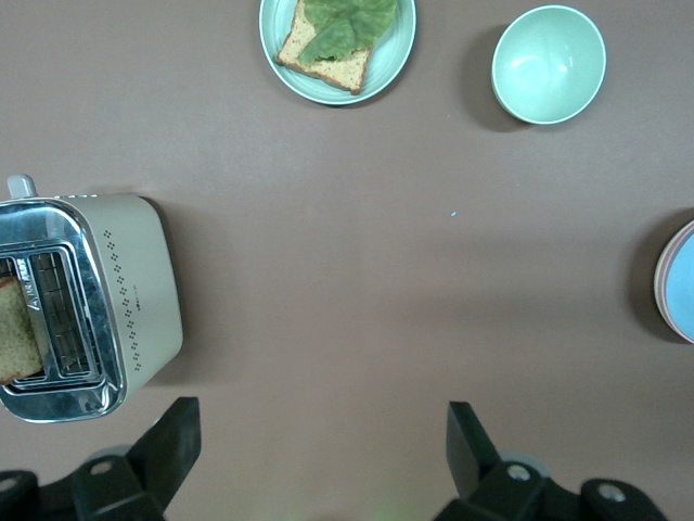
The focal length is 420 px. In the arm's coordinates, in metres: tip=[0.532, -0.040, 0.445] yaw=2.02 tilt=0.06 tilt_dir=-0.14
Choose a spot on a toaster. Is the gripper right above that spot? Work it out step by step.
Toaster: at (88, 257)
Going straight down, the gripper lands at: (354, 264)
Gap right in the picture ≈ -0.275 m
Gap up in the picture ≈ 0.036 m
Picture right, in the arm's axes = (cos(yaw), sin(yaw)) = (cos(2.02), sin(2.02)) = (-0.434, 0.901)
Picture up, in the arm's axes = (-sin(yaw), cos(yaw)) = (-0.901, -0.434)
Move = gap right × picture right + gap up × picture up = -0.275 × (-0.434, 0.901) + 0.036 × (-0.901, -0.434) = (0.087, -0.263) m
Target = tip + move = (0.532, -0.040) + (0.087, -0.263) = (0.619, -0.303) m
Distance to move = √(0.087² + (-0.263)²) = 0.277 m
Lined up (within 0.02 m)? 0.277 ≥ 0.02, so no
